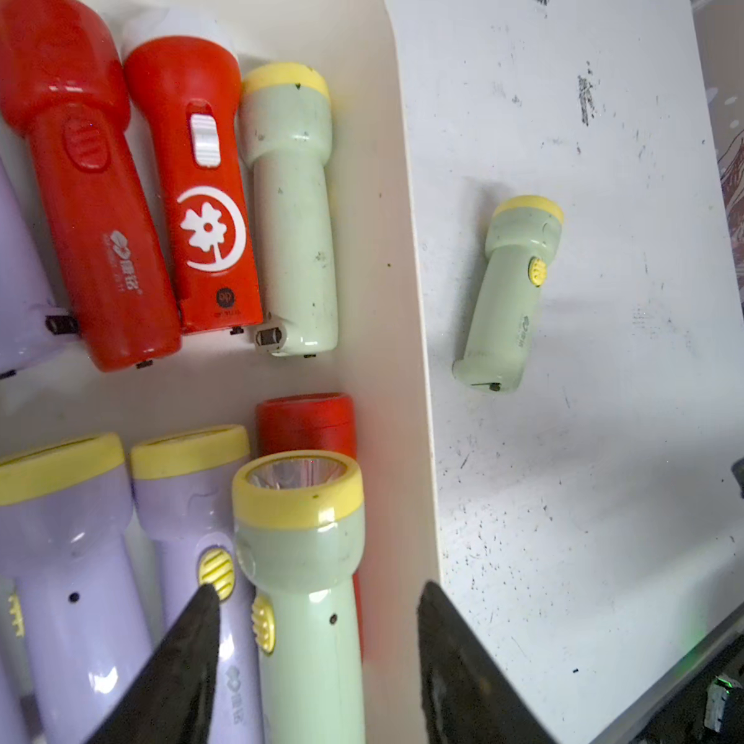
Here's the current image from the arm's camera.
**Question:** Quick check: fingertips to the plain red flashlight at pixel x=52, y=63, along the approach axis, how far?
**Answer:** Roughly 0.106 meters ahead of the tips.

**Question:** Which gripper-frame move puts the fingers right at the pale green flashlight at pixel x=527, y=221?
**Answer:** To get to the pale green flashlight at pixel x=527, y=221: 0.135 meters to the right, 0.044 meters up and 0.215 meters forward.

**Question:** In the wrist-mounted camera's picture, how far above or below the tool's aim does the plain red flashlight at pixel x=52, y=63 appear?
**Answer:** That's 0.109 meters up, gripper frame.

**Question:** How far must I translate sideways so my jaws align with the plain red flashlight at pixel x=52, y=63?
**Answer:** Estimate: 0.089 meters to the left.

